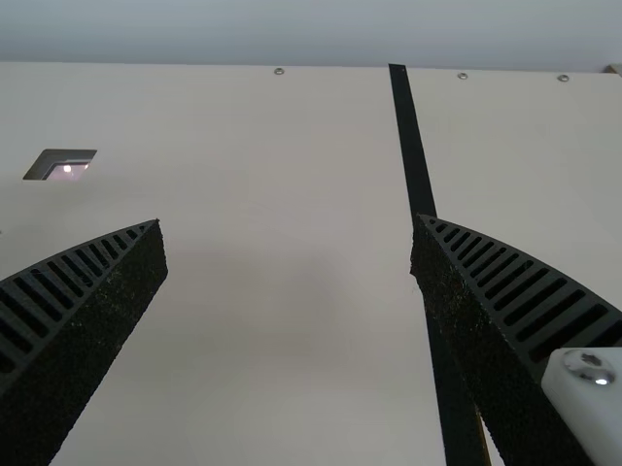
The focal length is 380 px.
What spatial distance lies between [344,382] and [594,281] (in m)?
0.236

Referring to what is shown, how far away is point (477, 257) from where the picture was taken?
0.096m

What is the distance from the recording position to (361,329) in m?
0.298

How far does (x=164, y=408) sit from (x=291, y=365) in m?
0.091

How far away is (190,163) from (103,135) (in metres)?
0.126

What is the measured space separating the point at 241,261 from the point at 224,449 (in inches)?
5.81

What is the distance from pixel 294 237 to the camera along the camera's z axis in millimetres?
355

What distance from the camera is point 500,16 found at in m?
0.536

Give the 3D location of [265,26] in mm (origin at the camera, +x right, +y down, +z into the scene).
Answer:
(-68, -303, 558)

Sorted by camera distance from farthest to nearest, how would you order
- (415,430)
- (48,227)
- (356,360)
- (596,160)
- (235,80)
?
(235,80) → (596,160) → (48,227) → (356,360) → (415,430)

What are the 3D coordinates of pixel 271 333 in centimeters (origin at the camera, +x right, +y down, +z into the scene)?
(-3.1, 7.8, 29.6)

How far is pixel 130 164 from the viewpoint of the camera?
41.7 cm

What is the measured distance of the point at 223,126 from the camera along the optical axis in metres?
0.460

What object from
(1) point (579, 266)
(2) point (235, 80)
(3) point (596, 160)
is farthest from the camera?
(2) point (235, 80)

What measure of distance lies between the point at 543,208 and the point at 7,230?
522mm

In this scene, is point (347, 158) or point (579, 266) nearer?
point (579, 266)

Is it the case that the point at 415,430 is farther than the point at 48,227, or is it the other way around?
the point at 48,227

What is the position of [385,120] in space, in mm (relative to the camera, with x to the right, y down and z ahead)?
(90, -137, 467)

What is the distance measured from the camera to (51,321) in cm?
7.6

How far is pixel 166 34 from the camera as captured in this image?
0.569 m

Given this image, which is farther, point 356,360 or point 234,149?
point 234,149

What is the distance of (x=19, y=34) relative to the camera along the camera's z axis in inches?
22.63

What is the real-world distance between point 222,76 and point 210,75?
17mm
